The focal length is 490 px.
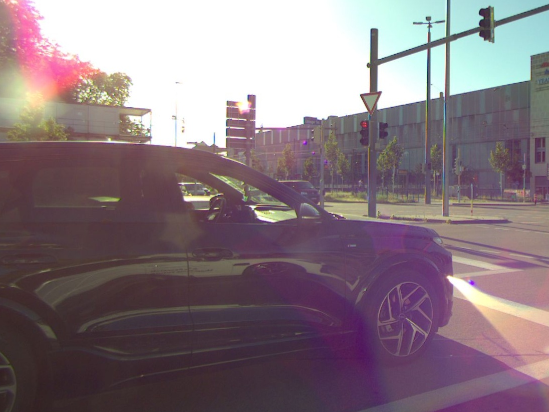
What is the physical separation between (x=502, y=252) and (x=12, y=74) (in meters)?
54.7

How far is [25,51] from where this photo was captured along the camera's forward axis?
167ft

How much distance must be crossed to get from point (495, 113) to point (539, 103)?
7944 millimetres

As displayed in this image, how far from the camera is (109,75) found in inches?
2720

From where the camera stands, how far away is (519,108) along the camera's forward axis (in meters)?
70.1

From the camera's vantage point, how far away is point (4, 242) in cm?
281

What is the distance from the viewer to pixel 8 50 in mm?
50404

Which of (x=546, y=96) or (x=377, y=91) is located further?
(x=546, y=96)

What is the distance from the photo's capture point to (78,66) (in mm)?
69586

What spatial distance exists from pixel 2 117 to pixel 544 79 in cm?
6581

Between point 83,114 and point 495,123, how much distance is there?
58908 millimetres

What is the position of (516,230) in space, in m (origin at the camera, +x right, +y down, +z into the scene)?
(6.77, 0.68, 13.07)

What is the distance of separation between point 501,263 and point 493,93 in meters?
75.3

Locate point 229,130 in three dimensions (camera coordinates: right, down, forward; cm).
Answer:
(-291, -487, 3329)

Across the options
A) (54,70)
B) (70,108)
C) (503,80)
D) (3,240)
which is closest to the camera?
(3,240)

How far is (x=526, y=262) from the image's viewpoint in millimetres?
8149

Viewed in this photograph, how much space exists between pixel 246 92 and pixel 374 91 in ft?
62.3

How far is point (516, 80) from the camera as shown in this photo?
70279 mm

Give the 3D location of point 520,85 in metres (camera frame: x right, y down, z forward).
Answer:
(37.33, -17.64, 69.92)

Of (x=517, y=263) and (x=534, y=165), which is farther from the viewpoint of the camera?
(x=534, y=165)

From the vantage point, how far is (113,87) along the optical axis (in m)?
68.8

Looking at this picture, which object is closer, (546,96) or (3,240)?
(3,240)

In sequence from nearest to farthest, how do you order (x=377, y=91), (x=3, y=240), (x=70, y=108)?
1. (x=3, y=240)
2. (x=377, y=91)
3. (x=70, y=108)
